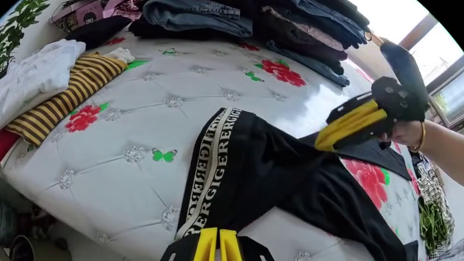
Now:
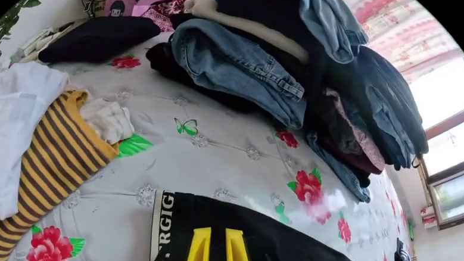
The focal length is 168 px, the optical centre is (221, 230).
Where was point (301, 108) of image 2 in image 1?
[246, 23]
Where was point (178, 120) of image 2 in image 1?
[161, 50]
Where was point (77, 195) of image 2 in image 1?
[103, 89]
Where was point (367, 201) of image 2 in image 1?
[348, 84]
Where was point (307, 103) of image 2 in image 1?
[253, 21]
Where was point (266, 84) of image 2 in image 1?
[212, 15]
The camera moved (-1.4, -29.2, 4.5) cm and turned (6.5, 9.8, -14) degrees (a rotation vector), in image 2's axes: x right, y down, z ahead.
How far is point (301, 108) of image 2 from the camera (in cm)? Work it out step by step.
In image 1: (246, 23)
Lens distortion: too large to triangulate
Depth ≈ 31.6 cm
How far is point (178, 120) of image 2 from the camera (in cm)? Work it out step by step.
In image 1: (161, 50)
Lens distortion: too large to triangulate
Depth ≈ 27.4 cm
